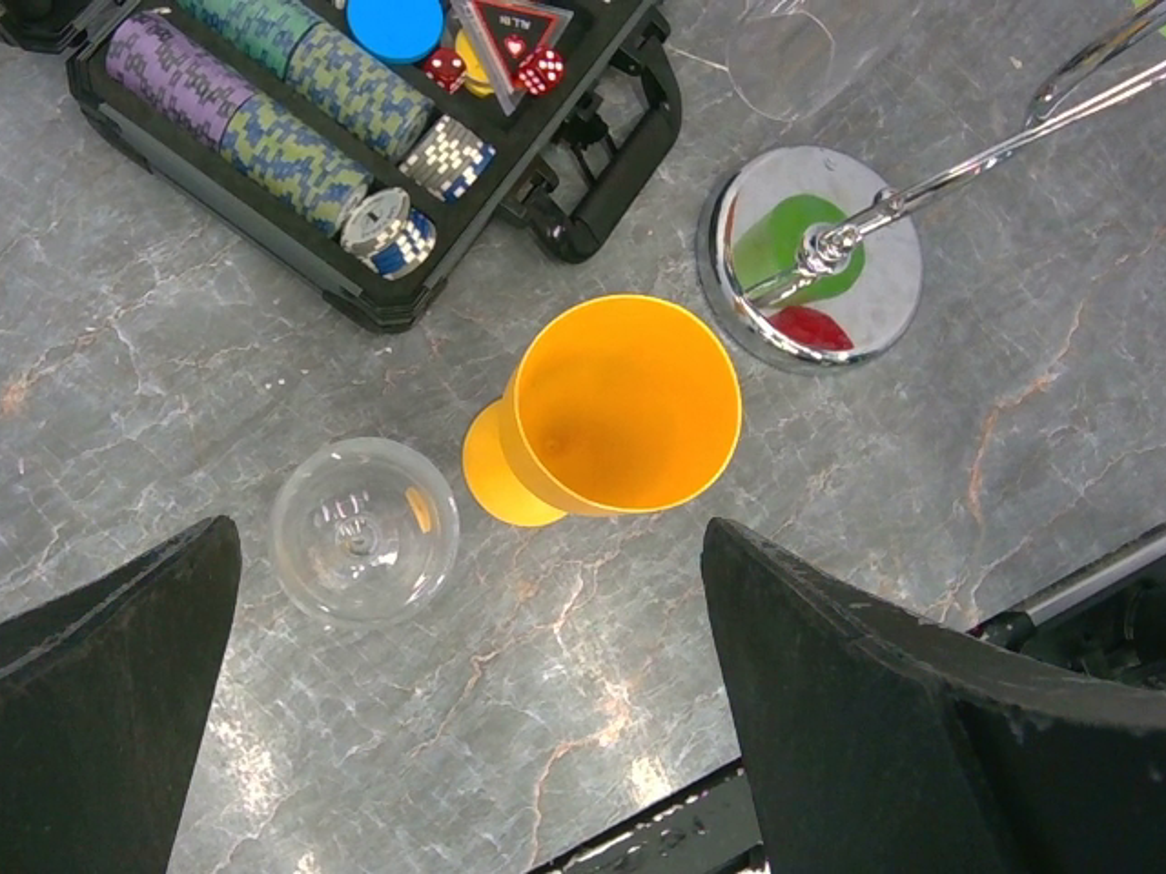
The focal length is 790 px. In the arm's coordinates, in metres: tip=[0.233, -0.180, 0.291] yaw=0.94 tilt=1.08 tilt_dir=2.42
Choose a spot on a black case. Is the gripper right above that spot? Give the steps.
Black case: pixel (614, 37)
Where the gripper would land: (395, 572)
Error right in the picture ≈ 0.113 m
Error up in the picture ≈ 0.288 m
Picture right, in the arm's axes = (cos(yaw), sin(yaw)) = (cos(0.94), sin(0.94)) = (0.590, 0.808)
Picture up, in the arm's axes = (-sin(yaw), cos(yaw)) = (-0.808, 0.590)
Move = error right × picture right + error up × picture up = 0.113 × (0.590, 0.808) + 0.288 × (-0.808, 0.590) = (-0.166, 0.261) m
New position = tip + move = (0.233, -0.180) + (-0.166, 0.261) = (0.067, 0.081) m
Distance to move = √((-0.166)² + 0.261²) = 0.309 m
Lined up (within 0.02 m)? 0.309 ≥ 0.02, so no
